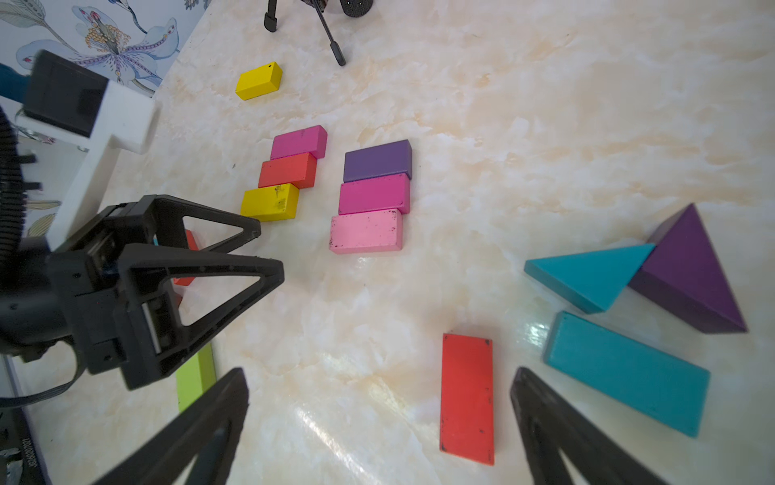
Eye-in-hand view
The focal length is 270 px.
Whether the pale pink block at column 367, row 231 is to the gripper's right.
no

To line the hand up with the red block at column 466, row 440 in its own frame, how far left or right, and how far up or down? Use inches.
The alignment correction needed for the red block at column 466, row 440 in gripper coordinates is 2 in to the right and 3 in down.

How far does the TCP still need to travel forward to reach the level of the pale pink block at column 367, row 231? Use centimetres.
13 cm ahead.

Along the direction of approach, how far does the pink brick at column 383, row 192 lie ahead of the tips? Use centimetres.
The pink brick at column 383, row 192: 15 cm.

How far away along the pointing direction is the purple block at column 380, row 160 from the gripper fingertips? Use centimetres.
About 17 cm.

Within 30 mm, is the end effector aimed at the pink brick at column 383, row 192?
yes

